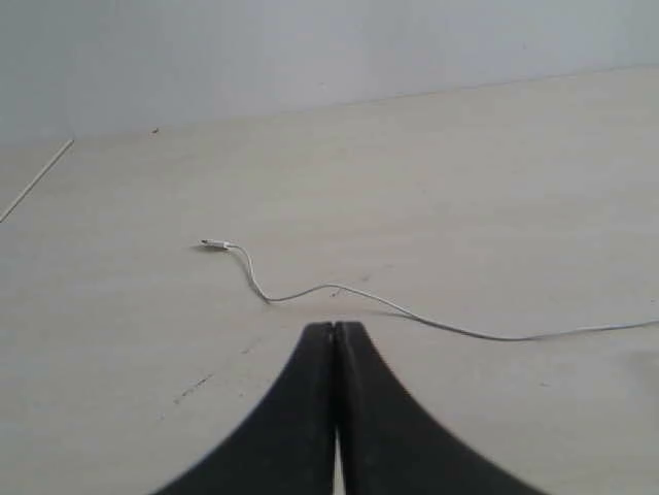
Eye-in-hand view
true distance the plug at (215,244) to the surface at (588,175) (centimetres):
35
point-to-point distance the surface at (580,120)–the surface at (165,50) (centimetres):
50
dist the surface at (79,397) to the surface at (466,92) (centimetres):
57
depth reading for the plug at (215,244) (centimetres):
46
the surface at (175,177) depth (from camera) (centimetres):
58
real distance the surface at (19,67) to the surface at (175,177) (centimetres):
27
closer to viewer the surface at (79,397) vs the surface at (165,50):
surface at (79,397)
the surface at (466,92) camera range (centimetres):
68
